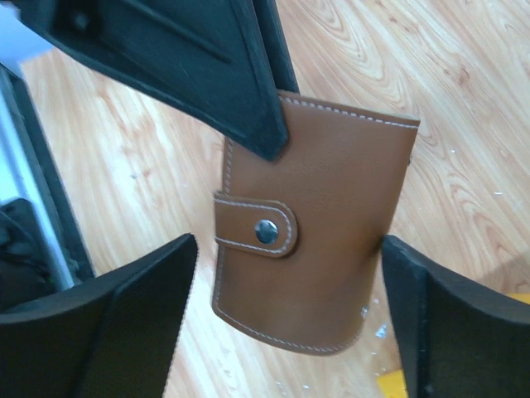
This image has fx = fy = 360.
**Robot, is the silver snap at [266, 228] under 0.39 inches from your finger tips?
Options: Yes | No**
No

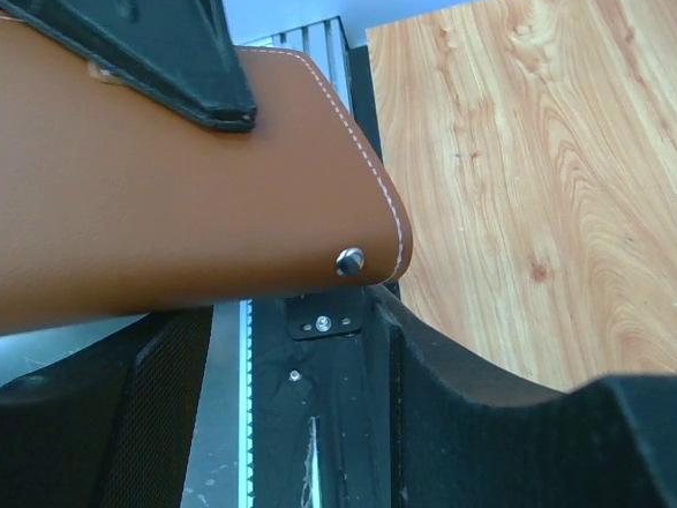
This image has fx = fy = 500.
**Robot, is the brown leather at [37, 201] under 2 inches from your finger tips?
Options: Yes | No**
No

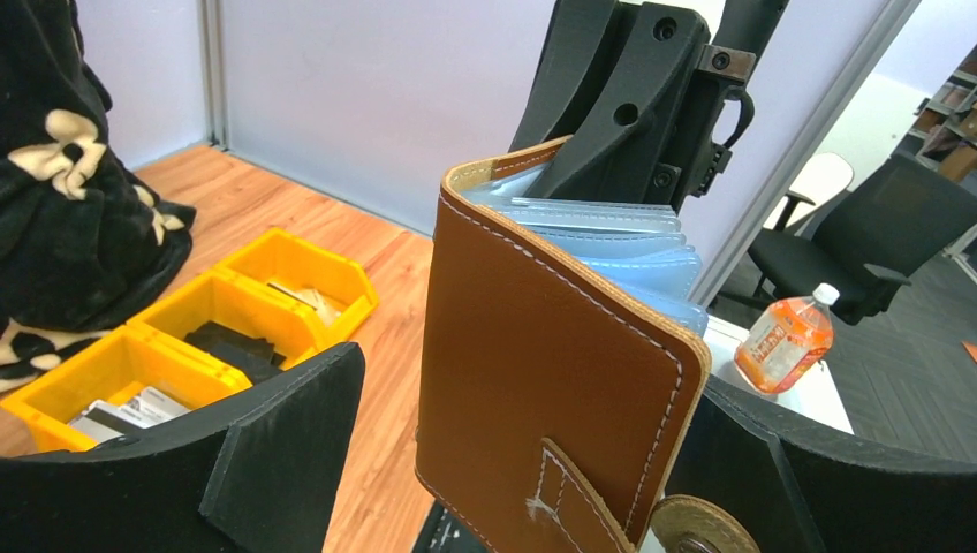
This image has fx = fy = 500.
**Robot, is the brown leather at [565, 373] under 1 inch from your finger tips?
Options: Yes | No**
No

